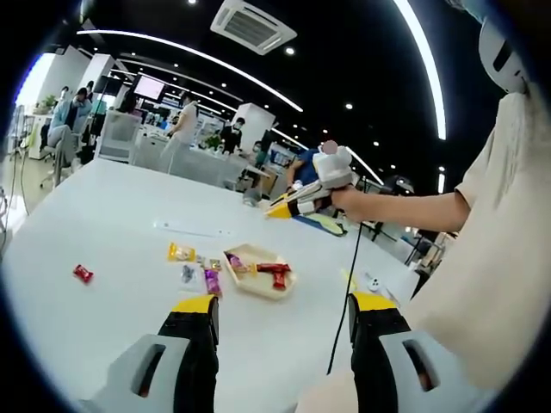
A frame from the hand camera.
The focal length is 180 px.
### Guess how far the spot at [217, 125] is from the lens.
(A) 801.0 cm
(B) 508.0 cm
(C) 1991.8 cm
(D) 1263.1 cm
B

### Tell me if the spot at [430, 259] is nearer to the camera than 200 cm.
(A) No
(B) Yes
A

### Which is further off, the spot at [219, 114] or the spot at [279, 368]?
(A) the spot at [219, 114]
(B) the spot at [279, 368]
A

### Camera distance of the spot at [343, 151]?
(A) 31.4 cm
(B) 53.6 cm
A

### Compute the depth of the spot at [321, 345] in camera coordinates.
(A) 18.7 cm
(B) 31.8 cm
B

